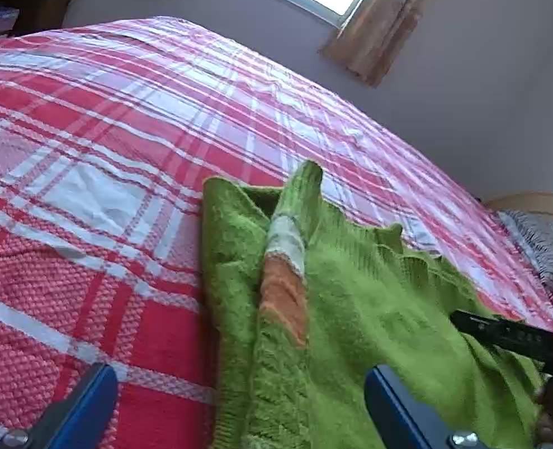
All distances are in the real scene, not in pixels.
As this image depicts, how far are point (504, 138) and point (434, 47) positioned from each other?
78.3 centimetres

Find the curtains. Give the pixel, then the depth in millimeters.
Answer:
(381,6), 1638 millimeters

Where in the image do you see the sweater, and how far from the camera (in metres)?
(364, 319), 0.174 metres

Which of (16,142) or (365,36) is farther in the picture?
(365,36)

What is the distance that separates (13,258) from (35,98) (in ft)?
0.54

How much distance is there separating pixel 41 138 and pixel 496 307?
0.56 meters

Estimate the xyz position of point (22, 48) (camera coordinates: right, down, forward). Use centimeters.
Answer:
(-27.4, -21.7, 27.1)

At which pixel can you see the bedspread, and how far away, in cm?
(12,240), 11.0 cm

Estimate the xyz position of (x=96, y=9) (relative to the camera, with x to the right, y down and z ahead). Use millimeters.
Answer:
(-1033, -1395, 1592)

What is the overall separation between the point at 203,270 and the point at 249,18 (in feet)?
6.66

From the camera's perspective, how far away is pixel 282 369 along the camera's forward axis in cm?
11.3

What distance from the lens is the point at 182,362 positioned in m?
0.12

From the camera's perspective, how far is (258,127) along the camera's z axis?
0.39 metres

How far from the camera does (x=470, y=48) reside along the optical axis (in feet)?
5.81

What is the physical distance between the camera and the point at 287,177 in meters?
0.32

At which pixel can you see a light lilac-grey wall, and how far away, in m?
(499,79), 1.851 m

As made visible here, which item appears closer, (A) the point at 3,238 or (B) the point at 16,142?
(A) the point at 3,238

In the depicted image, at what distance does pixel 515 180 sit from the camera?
1751 mm

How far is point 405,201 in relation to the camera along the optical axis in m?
0.52

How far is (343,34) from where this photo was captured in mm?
1766

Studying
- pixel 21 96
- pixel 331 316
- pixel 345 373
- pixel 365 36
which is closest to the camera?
pixel 345 373
